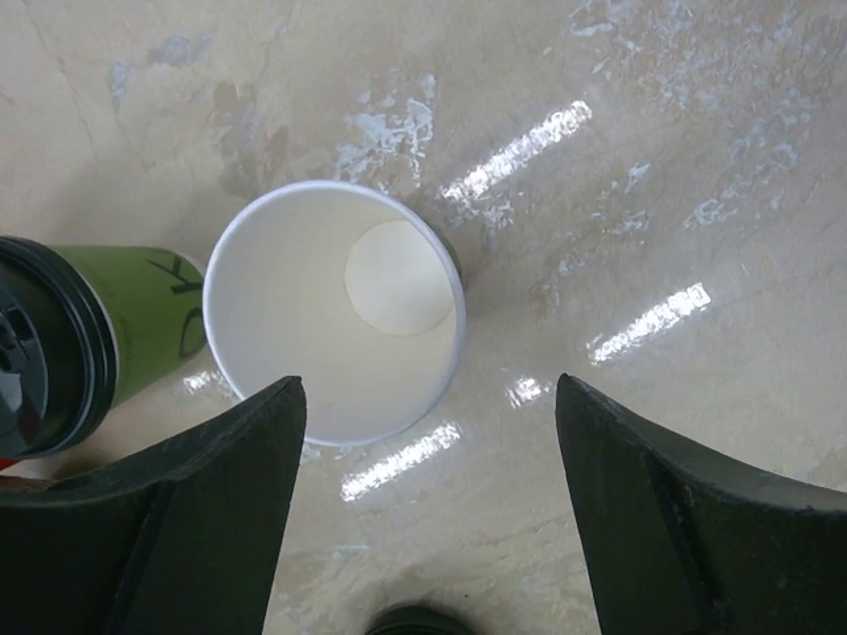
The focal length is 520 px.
**Along the approach direction, how far must the gripper still advance to reach the black lid at 57,347? Roughly is fine.**
1 in

**Where is the green paper cup at 98,320 left-right relative to the gripper fingers, and how far?
Options: 5 in right | 5 in left**
5 in left

**The black lid at 57,347, left or right of the fingertips, and how much?
Options: 5 in right | 5 in left**
5 in left

**With 0.8 in more along my pointing direction, would I still be short of the green paper cup at 98,320?
Options: No | Yes**
Yes

